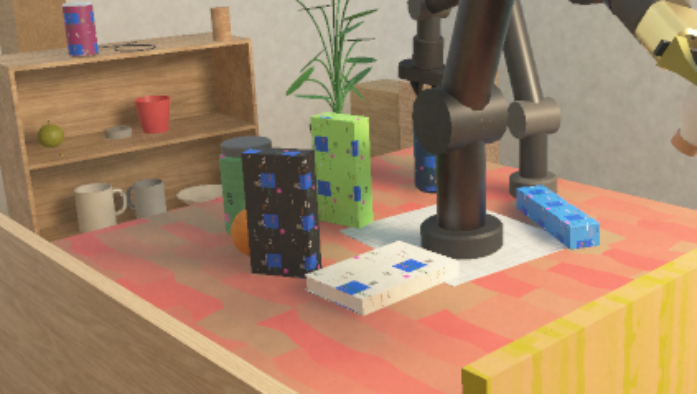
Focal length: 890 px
measured depth of the book at (381, 277): 1.15 metres
camera depth of the box at (557, 216): 1.30 metres
nearer the camera, pixel (112, 243) or pixel (386, 175): pixel (112, 243)
estimated depth of pixel (341, 206): 1.41 metres
depth at pixel (0, 83): 2.07 metres
pixel (661, 254) depth: 1.23 metres
camera range to pixel (42, 160): 2.10 metres
